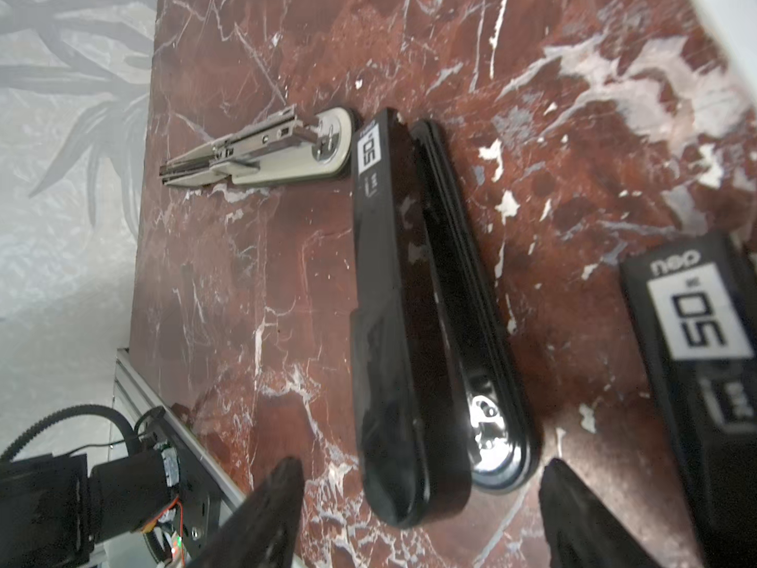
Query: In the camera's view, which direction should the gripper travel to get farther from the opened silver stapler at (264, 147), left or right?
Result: right
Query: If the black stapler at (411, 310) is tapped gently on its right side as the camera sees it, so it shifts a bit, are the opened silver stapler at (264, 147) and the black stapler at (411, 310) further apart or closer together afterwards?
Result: closer together
